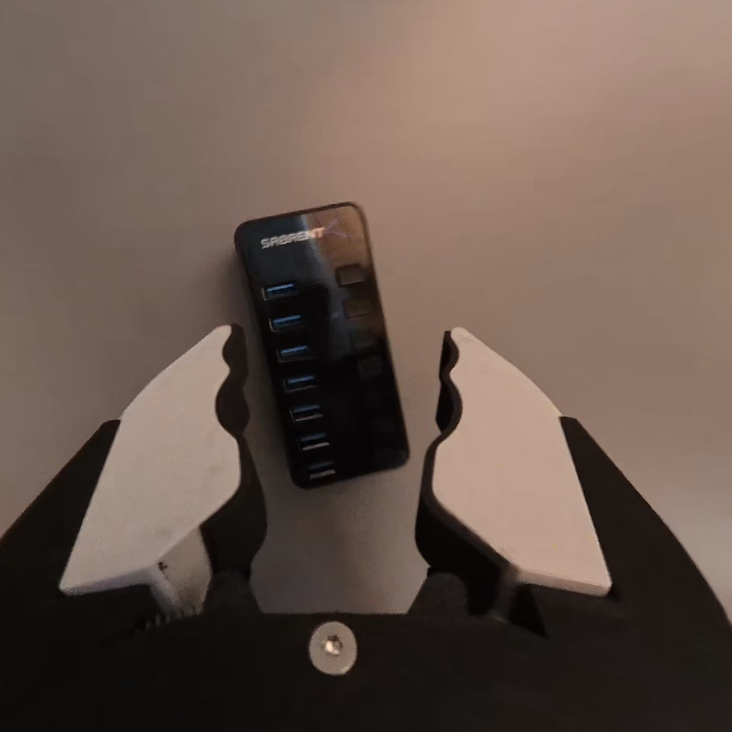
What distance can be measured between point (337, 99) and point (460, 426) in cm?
15.0

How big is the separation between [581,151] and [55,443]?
10.35 inches

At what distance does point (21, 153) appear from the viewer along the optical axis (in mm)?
155

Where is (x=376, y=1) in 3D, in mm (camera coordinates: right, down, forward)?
(4, -147, 166)

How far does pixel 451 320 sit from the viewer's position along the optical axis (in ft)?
0.627

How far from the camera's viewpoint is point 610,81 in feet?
0.607

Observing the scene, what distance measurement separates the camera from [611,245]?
0.645ft

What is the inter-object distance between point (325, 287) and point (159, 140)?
0.091 metres

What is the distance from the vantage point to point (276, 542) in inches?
7.64

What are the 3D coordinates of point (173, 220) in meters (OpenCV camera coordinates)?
(-0.080, -0.060, 0.167)

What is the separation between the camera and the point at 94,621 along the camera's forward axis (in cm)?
5.5

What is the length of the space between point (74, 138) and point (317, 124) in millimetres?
96

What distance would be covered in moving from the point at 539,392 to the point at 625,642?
0.053 m

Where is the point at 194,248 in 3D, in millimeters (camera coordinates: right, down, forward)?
(-72, -49, 170)

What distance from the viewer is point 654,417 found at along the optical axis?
8.39 inches

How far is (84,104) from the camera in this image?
0.510 feet

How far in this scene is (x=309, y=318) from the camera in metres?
0.157
